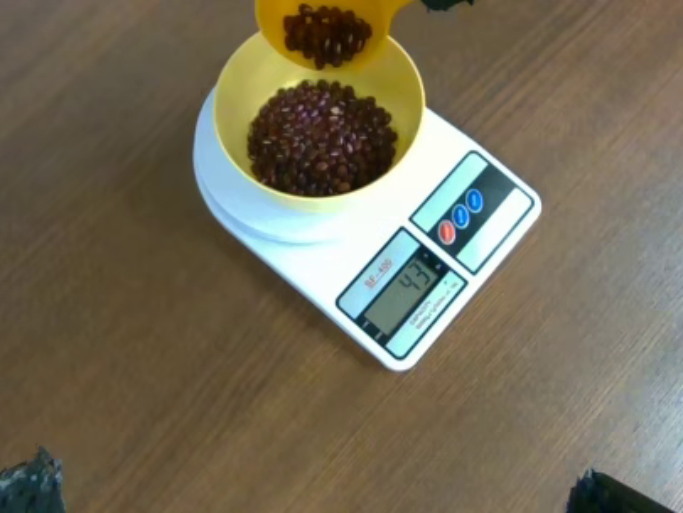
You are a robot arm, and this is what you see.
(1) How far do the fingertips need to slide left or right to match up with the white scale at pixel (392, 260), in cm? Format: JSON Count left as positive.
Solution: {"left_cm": -4.4}
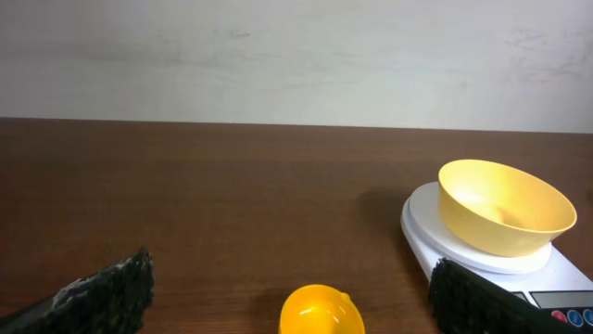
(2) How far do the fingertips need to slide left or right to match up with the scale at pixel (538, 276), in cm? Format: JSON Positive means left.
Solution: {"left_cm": -23.2}
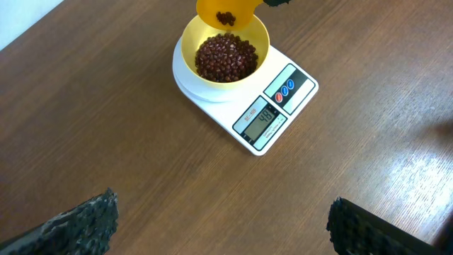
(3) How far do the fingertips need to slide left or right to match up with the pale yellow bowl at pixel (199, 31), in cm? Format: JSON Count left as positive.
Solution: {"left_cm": 4.1}
